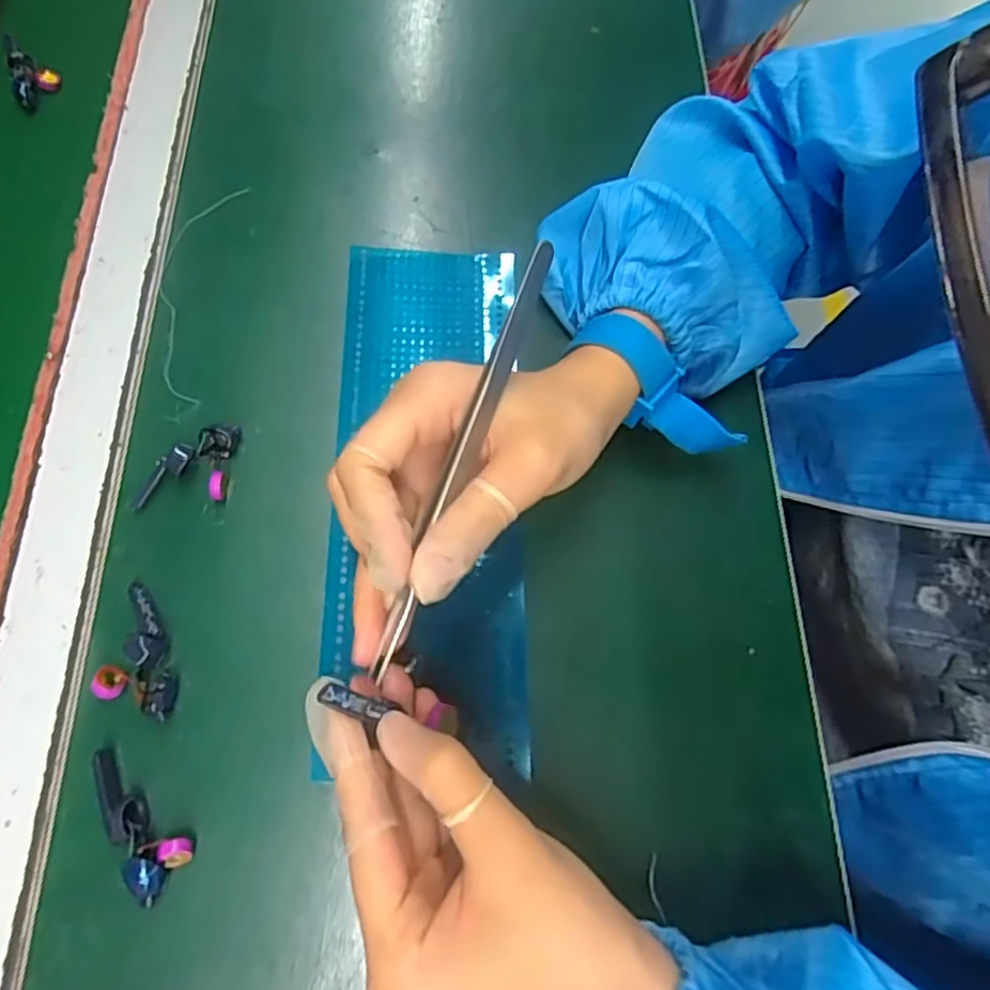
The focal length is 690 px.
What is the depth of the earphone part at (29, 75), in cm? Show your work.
Edges: (4, 38), (58, 93)
True span: about 4.4 cm
Span in the image = sqrt((58 - 4)^2 + (93 - 38)^2) = 77 px
Depth = focal length * true span / span in the image = 690 * 4.4 / 77 = 39.4 cm
